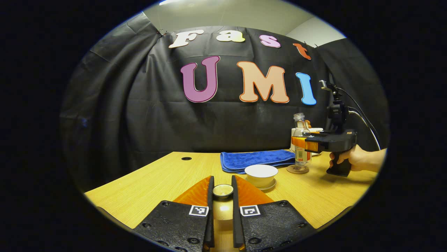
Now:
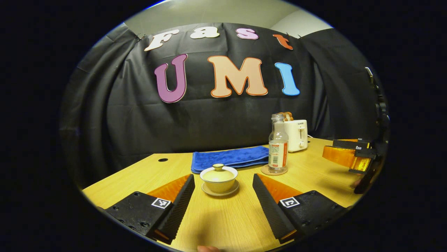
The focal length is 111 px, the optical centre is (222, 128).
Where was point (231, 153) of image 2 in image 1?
[257, 154]
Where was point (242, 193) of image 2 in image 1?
[279, 187]
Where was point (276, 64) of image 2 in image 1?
[296, 74]
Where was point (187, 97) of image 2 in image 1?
[215, 98]
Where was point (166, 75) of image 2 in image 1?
[194, 75]
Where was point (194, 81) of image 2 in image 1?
[223, 83]
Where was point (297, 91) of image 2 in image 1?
[314, 101]
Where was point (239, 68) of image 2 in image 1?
[265, 76]
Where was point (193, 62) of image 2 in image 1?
[223, 65]
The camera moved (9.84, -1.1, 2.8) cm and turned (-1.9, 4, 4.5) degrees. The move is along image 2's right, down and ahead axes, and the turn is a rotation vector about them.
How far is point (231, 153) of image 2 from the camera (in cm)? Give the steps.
Same point in image 1: (257, 154)
Lens distortion: too large to triangulate
Depth ≈ 44.8 cm
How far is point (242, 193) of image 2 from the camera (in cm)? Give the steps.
Same point in image 1: (279, 187)
Lens distortion: too large to triangulate
Depth ≈ 21.9 cm
